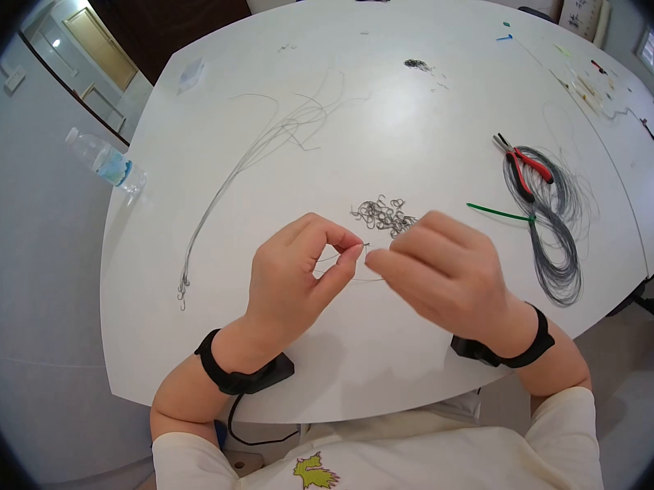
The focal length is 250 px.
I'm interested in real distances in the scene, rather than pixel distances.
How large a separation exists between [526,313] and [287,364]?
0.253 meters

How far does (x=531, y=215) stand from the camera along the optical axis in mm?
264

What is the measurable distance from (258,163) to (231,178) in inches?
1.98

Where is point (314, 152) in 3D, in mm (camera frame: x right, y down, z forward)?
(-19, -135, 348)

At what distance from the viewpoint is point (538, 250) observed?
257 millimetres

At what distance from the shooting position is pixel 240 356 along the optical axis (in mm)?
199

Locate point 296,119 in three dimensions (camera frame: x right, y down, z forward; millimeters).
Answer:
(-51, -207, 374)

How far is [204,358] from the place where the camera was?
0.679 ft

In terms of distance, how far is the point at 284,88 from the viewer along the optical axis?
15.89 inches

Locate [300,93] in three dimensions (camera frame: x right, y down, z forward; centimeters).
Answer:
(-5.0, -27.3, 39.3)

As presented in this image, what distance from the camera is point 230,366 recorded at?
0.199 m

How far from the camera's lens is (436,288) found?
134mm

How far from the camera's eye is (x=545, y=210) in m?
0.266

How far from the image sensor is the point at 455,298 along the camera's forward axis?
0.424 feet
